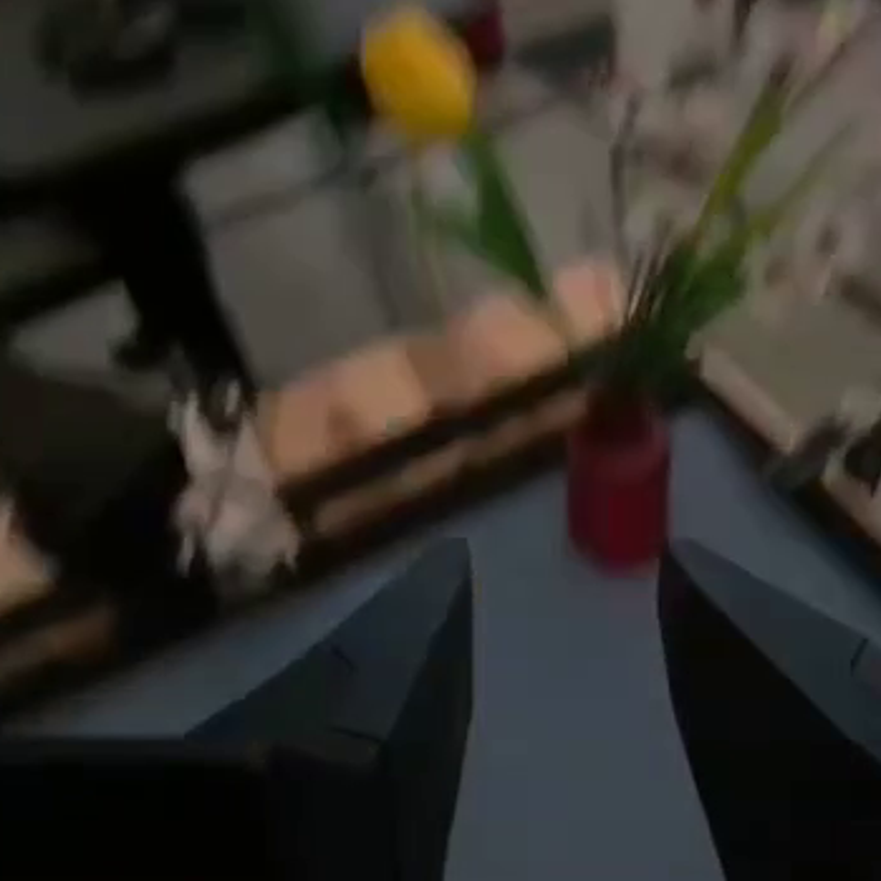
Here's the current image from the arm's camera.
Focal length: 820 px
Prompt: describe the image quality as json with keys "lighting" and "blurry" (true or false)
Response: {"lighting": "dim", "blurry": true}

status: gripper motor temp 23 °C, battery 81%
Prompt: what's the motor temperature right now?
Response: 23 °c

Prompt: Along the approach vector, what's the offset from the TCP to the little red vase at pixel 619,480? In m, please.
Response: 0.29 m

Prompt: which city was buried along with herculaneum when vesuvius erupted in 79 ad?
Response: pompeii was buried in that eruption.

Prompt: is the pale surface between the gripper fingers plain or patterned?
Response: plain, no visible pattern

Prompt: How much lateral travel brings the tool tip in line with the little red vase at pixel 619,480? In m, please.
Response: right: 0.05 m

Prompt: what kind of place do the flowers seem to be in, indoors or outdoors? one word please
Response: indoors

